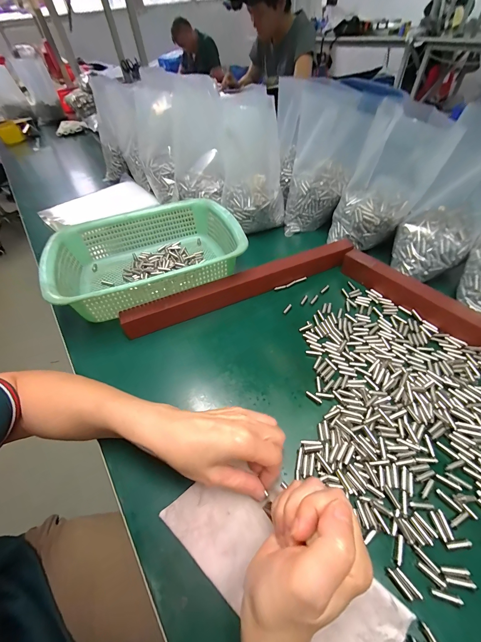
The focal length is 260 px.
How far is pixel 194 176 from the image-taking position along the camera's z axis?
56.3cm

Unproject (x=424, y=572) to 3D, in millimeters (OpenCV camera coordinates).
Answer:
(148, 202, 209)

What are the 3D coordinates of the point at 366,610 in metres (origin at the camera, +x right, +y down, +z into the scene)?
(0.095, 0.217, 0.196)

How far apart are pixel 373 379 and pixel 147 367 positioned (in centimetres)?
30.8

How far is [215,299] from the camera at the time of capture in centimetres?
40.5

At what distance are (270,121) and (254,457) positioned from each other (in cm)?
57.4

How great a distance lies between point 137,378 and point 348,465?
11.47 inches

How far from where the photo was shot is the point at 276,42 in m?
1.197

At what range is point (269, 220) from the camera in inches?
21.27

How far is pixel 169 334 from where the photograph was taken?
1.321 ft

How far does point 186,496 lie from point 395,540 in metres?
0.189

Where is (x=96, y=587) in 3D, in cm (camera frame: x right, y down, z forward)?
(-17.4, 32.2, 31.6)

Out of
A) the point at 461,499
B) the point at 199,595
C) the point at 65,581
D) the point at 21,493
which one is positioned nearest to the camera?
the point at 199,595

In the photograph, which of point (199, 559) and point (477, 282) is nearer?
point (199, 559)

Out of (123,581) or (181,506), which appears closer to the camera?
(181,506)

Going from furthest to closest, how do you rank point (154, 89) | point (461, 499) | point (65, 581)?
point (154, 89)
point (65, 581)
point (461, 499)

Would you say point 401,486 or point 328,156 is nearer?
point 401,486

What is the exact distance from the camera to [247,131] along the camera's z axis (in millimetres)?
517

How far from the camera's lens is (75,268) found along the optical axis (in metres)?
0.462

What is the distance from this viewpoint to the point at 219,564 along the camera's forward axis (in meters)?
0.218

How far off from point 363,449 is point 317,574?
0.515 feet

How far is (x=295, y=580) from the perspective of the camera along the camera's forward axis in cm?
13.8

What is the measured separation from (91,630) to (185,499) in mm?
214
